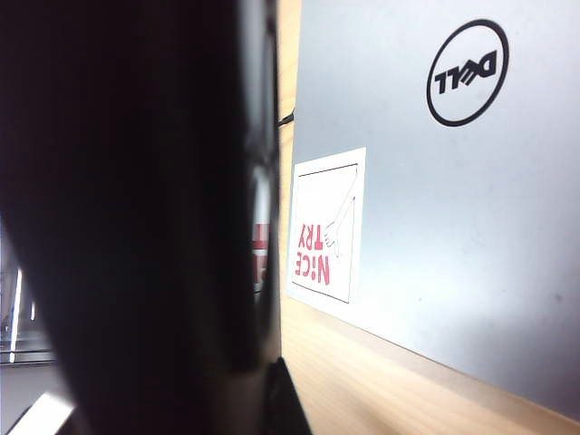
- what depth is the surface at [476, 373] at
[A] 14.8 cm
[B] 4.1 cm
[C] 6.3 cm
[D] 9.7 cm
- [A] 14.8 cm
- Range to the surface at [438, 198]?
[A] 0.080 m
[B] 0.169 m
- [B] 0.169 m
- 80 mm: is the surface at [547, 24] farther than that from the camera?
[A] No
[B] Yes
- [B] Yes
